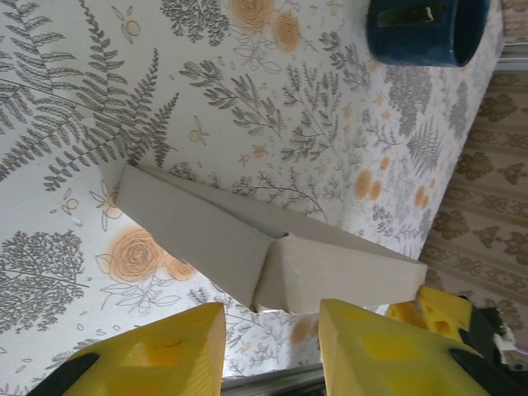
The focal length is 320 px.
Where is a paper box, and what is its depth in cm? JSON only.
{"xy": [277, 259], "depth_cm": 11.2}
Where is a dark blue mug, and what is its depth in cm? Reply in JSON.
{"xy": [409, 32], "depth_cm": 29.6}
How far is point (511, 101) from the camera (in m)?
0.70
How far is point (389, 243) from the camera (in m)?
0.54
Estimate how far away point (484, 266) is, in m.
0.64
